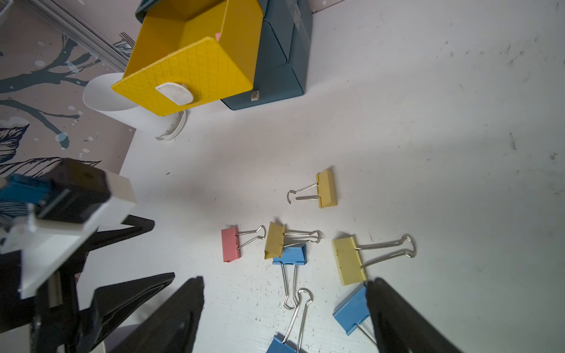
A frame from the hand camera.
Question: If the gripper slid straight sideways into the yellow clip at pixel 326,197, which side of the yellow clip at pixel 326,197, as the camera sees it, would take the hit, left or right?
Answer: left

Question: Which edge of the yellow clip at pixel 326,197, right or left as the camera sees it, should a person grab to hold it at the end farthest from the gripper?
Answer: right

